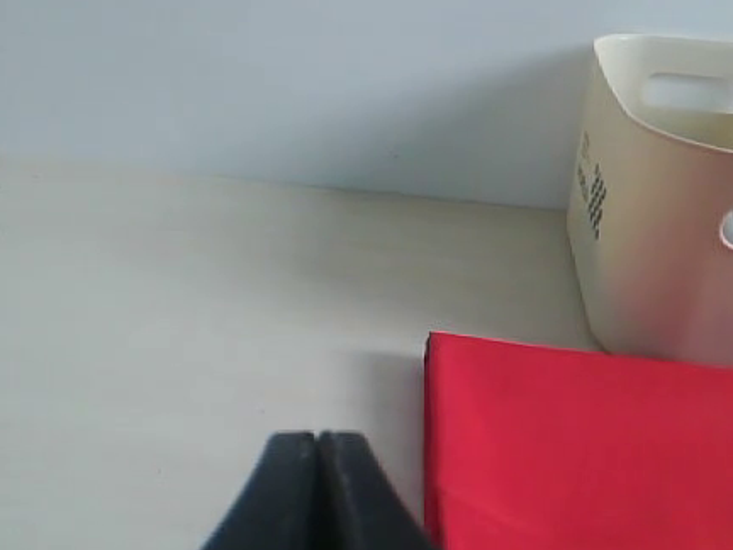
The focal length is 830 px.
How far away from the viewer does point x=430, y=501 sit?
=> 0.367 m
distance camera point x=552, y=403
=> 0.424 m
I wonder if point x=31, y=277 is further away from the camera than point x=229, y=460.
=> yes
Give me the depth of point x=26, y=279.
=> 0.524 m
